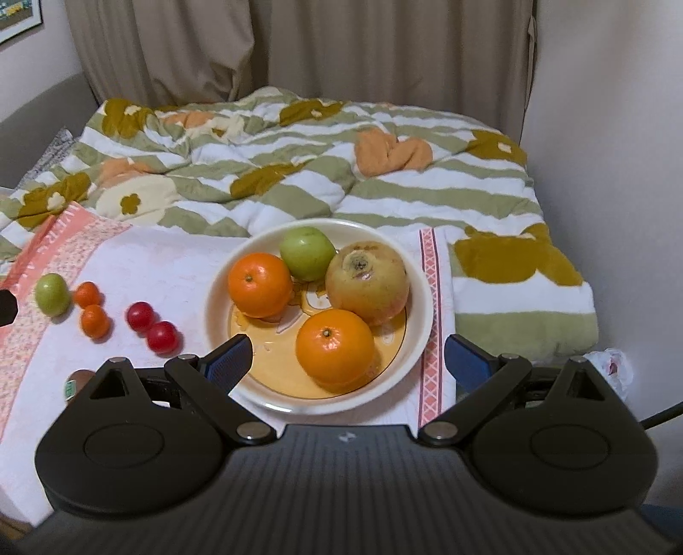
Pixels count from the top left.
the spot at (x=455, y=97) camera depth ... 1.180 m
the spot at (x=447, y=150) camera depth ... 0.834 m
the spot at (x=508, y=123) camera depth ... 1.095 m
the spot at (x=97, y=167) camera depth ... 0.814 m
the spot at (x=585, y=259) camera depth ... 0.659 m
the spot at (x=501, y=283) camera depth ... 0.433 m
